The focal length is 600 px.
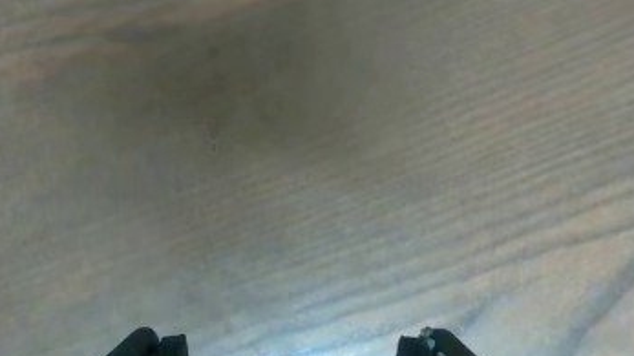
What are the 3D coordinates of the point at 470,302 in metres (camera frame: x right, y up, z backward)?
(0.072, -0.058, -0.285)

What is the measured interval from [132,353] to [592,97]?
11.13 inches

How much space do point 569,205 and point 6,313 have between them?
0.271 meters

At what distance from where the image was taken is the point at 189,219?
0.922 ft

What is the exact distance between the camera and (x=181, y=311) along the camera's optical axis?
0.902ft

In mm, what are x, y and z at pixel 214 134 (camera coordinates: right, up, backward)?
(-50, 21, -287)

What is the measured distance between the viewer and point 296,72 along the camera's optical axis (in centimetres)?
29.4

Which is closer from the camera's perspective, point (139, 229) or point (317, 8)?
point (139, 229)

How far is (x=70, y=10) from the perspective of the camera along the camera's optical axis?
11.45 inches

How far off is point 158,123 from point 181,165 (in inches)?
0.95

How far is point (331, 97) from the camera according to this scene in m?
0.294

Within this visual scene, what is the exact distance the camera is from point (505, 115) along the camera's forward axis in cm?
29.9

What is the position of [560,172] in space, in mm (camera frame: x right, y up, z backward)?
(119, 3, -297)

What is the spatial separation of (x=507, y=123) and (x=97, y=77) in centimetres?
20.4

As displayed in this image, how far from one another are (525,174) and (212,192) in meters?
0.152

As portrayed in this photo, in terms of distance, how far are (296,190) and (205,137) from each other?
0.051 meters

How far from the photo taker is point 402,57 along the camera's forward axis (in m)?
0.299

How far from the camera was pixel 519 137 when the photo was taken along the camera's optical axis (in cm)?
29.7

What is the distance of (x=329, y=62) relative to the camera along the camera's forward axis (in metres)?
0.296

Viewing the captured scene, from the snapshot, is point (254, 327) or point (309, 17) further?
point (309, 17)
